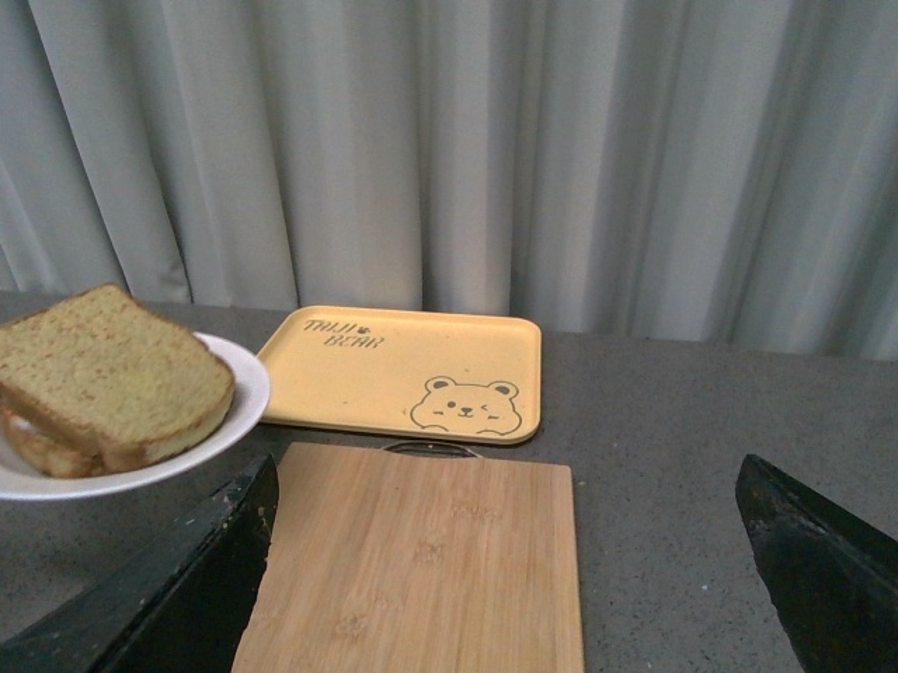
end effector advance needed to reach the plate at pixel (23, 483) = 160 mm
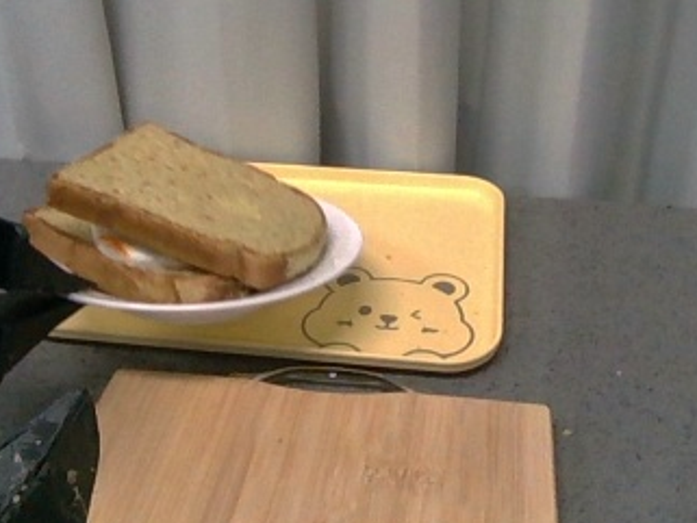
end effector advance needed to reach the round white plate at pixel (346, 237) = 388 mm
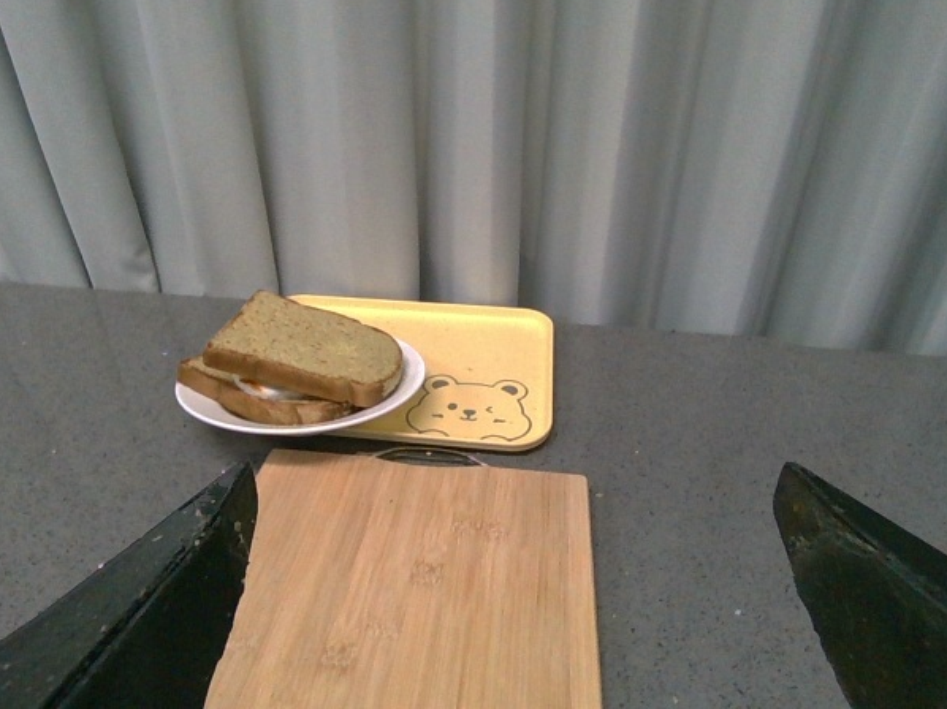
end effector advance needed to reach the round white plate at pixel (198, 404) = 317 mm
